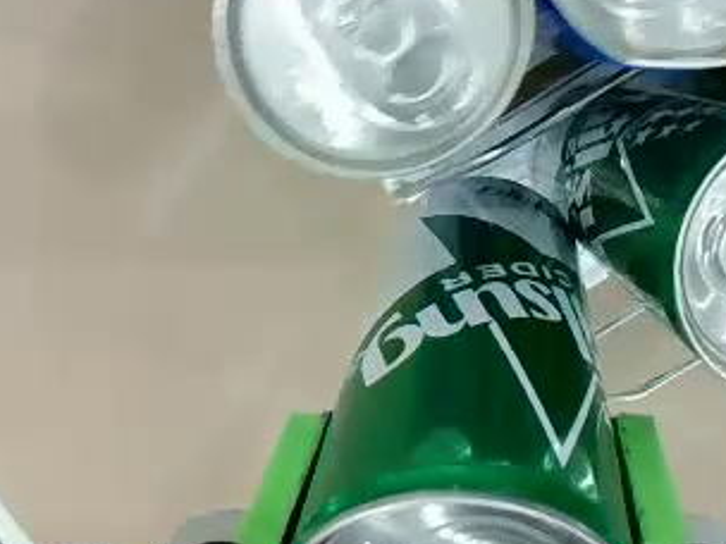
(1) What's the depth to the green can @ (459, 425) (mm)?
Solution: 109mm.
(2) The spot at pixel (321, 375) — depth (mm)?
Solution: 310mm.
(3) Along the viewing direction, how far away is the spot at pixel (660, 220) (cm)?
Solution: 15cm.
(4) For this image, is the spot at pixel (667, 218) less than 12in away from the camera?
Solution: Yes.
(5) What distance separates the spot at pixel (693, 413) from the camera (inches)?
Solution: 12in.
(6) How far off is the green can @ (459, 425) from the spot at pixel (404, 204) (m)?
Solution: 0.18m.
